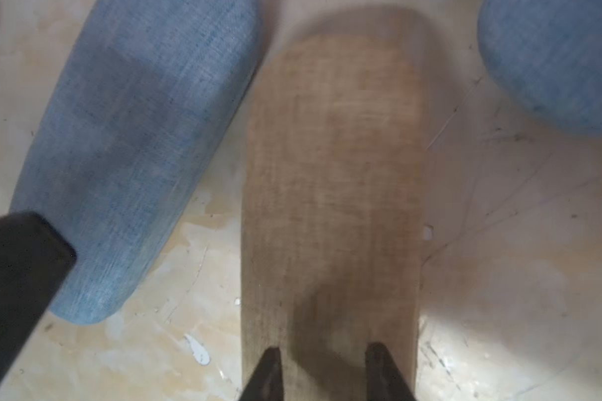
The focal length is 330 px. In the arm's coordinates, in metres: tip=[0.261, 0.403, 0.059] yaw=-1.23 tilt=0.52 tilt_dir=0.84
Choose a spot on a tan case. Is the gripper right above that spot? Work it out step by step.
Tan case: at (332, 148)
Going straight down, the gripper lands at: (326, 365)
Offset right in the image ≈ 0.001 m
Offset up in the image ≈ 0.061 m
Image right, in the arm's axes = (cos(yaw), sin(yaw)) = (cos(-1.23), sin(-1.23)) = (0.334, -0.942)
Image up, in the arm's axes = (-sin(yaw), cos(yaw)) = (0.942, 0.334)
Move = offset right × image right + offset up × image up = 0.001 × (0.334, -0.942) + 0.061 × (0.942, 0.334) = (0.058, 0.019) m
Target = tip + move = (0.261, 0.403) + (0.058, 0.019) = (0.319, 0.422) m
Length of the move = √(0.058² + 0.019²) = 0.061 m
Lined up (within 0.02 m)? 0.061 ≥ 0.02, so no
